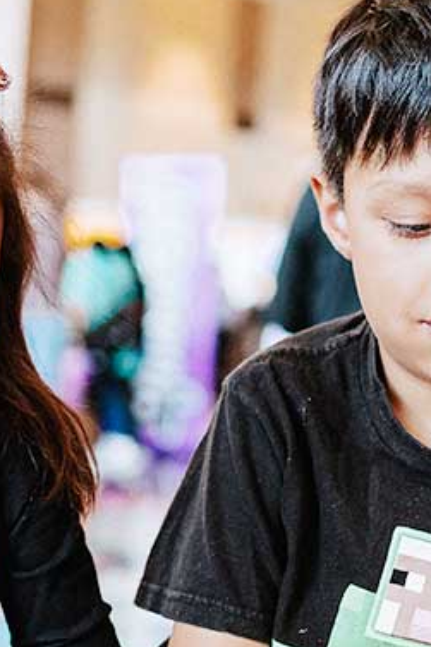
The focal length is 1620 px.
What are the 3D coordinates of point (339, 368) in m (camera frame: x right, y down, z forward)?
(0.08, 0.03, 1.06)

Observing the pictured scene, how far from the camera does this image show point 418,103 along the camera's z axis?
38.0 inches

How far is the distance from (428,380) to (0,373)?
0.97 feet

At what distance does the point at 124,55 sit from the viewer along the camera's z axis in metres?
9.16

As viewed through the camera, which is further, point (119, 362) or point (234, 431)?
point (119, 362)

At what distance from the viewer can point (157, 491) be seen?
6.63 metres

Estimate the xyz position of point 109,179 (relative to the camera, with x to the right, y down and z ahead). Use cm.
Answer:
(-60, -81, 921)

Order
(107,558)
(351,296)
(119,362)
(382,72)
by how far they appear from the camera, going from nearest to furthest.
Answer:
(382,72) < (351,296) < (107,558) < (119,362)

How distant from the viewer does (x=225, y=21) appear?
9298mm

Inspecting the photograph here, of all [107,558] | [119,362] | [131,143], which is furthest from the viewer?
[131,143]

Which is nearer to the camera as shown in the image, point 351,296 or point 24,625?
point 24,625

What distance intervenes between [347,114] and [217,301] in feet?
19.6

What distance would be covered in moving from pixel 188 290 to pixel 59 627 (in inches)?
225

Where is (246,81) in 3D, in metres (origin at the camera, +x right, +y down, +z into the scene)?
(0.17, -1.39, 9.43)

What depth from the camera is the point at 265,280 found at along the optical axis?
27.8 ft

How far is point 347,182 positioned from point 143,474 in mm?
5649

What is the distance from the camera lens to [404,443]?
1.02 m

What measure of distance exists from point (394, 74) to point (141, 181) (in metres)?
6.02

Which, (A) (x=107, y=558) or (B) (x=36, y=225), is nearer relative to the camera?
(B) (x=36, y=225)

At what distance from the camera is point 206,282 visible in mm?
6818

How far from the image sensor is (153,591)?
3.25 ft

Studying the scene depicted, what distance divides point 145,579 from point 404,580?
16 centimetres

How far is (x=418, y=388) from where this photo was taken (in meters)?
1.03
